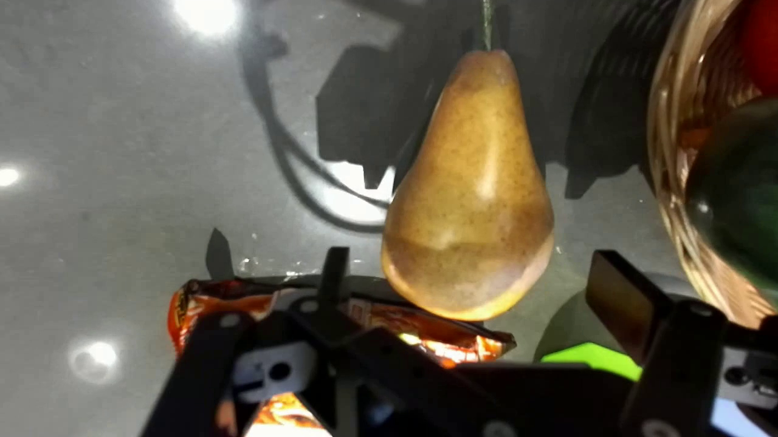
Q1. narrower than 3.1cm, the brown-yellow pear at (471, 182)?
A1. no

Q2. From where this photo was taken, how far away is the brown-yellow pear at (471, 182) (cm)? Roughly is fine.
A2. Looks like 16cm.

